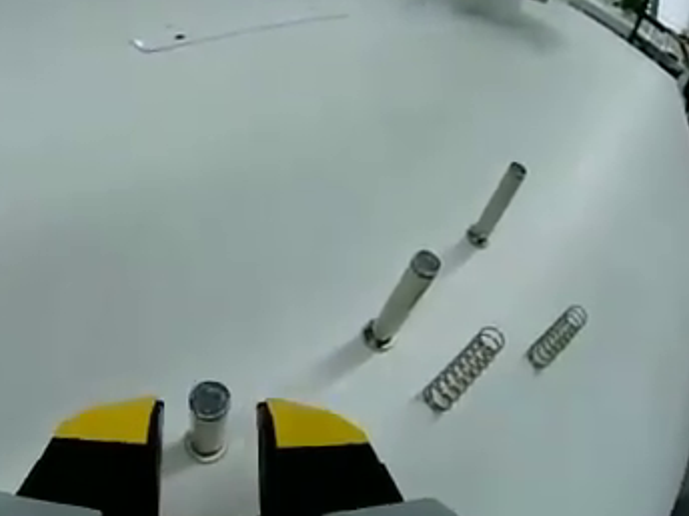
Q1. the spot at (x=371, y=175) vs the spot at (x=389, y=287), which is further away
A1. the spot at (x=371, y=175)

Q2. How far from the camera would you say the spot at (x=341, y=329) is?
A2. Its depth is about 8.0 inches.

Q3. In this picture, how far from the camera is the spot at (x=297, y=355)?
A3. About 7.4 inches from the camera.

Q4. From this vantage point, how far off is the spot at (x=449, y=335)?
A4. 8.5 inches or so.

